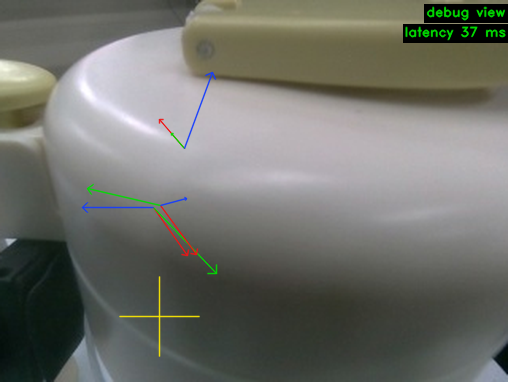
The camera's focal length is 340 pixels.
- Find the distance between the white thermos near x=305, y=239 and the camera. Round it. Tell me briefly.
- That's 4 cm.
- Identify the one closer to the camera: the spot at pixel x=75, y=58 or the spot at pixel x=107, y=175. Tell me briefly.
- The spot at pixel x=107, y=175 is closer.
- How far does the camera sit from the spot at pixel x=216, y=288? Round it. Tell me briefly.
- It's roughly 4 cm from the lens.
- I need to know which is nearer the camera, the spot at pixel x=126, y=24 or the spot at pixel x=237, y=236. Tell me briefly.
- I'd say the spot at pixel x=237, y=236.
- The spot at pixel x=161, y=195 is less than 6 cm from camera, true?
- Yep
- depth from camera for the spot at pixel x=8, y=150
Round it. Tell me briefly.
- Roughly 5 cm from the viewpoint.
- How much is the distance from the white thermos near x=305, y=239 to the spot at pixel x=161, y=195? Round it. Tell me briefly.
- Estimated: 2 cm.
